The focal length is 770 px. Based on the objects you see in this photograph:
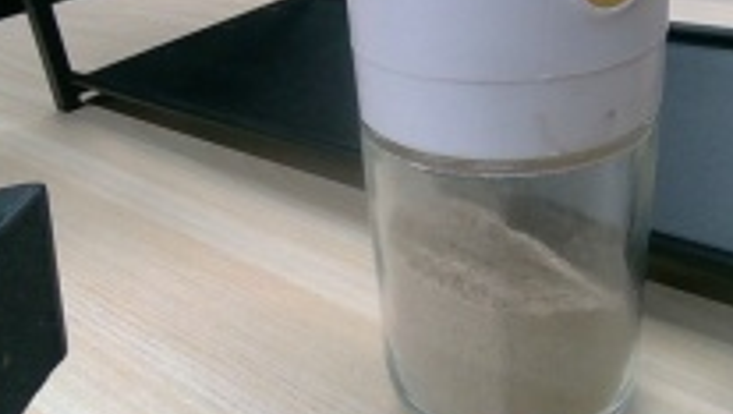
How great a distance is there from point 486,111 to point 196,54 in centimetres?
34.8

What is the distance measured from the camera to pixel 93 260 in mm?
283

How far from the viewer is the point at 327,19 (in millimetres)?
491

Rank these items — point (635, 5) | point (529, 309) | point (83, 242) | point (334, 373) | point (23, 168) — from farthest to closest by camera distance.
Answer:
point (23, 168), point (83, 242), point (334, 373), point (529, 309), point (635, 5)

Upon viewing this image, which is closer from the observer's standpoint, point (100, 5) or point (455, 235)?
point (455, 235)

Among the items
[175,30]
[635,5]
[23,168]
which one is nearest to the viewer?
[635,5]

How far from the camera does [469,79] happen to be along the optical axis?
0.449ft

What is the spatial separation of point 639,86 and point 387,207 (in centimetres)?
5.6

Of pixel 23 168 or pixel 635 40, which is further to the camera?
pixel 23 168

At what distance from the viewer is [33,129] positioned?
1.325 feet

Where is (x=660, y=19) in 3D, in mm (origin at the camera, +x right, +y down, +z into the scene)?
(55, -35, 142)

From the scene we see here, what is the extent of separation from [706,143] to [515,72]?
0.207m

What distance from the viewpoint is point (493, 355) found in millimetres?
170

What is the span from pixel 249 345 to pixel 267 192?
97 mm

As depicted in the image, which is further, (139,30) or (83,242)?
(139,30)

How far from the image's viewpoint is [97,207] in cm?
32.0

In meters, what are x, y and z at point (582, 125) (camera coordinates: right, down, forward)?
(0.040, -0.015, 0.142)

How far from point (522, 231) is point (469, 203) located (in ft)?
0.040

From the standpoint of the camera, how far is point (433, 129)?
0.145 m

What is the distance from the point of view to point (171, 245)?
0.946 ft

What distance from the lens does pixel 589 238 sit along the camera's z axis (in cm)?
15.7

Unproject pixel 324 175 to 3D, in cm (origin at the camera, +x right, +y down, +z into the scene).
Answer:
(-1.8, -1.4, 32.8)

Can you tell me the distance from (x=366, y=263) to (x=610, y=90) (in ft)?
0.457
